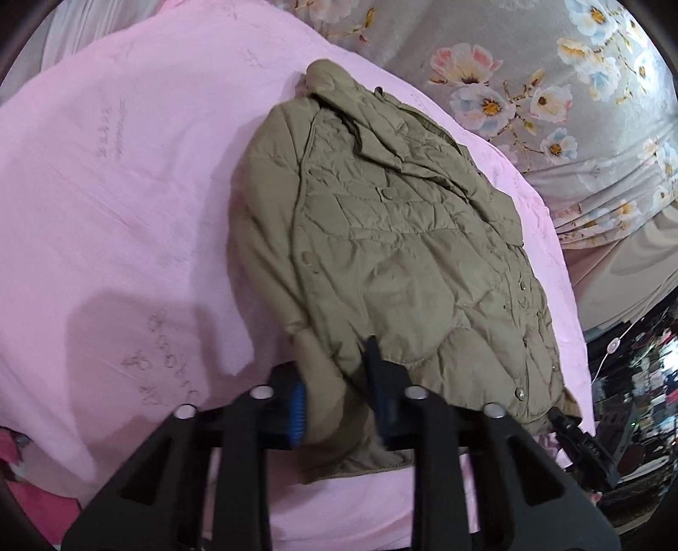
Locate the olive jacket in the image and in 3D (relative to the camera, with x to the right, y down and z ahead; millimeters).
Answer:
(381, 263), at (28, -8, 171)

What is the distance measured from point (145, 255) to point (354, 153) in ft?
0.67

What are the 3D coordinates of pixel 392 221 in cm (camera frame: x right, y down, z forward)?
(4.3, -4.5, 20.7)

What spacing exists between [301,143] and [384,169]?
0.303 feet

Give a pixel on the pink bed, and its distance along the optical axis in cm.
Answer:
(127, 212), 13.1 cm

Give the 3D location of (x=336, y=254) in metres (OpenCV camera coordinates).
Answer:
(-0.002, -0.013, 0.156)

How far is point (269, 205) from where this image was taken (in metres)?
0.15

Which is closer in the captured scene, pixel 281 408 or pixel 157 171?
pixel 281 408

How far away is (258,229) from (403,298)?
0.10 meters

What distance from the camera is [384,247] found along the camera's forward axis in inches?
7.20

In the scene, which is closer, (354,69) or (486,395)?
(486,395)

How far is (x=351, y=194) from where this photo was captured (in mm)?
202

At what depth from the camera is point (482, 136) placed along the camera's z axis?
73.2cm

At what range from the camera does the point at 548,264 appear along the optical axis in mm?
637

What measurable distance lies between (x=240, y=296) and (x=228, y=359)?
39 mm

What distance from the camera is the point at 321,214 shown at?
171mm

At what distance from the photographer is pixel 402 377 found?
91 mm

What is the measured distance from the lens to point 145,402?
3.66 inches

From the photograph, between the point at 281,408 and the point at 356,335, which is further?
the point at 356,335
